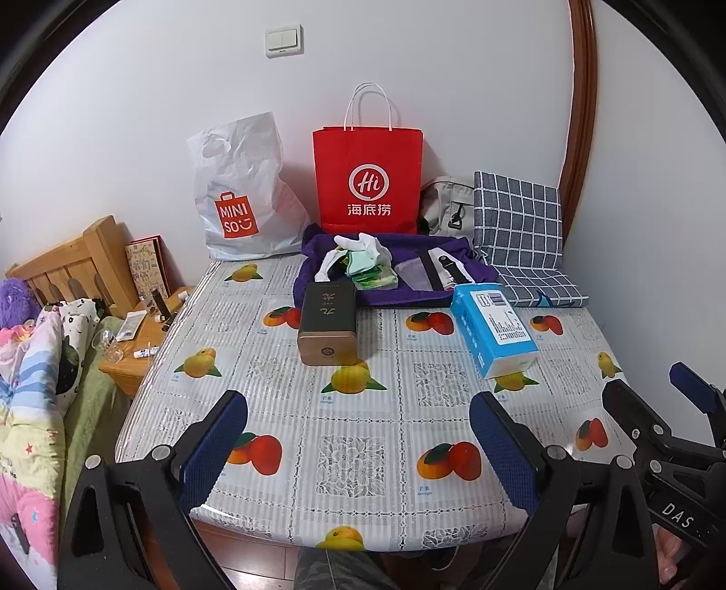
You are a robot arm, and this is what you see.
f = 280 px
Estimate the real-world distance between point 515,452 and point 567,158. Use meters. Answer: Around 0.909 m, point to point.
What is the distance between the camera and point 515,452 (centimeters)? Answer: That's 7.1 cm.
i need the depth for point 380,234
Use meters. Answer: Estimated at 0.618 m.
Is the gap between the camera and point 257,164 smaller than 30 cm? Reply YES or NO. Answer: NO
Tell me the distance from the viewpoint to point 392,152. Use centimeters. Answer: Depth: 50.4 cm.
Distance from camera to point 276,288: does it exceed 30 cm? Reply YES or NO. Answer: YES
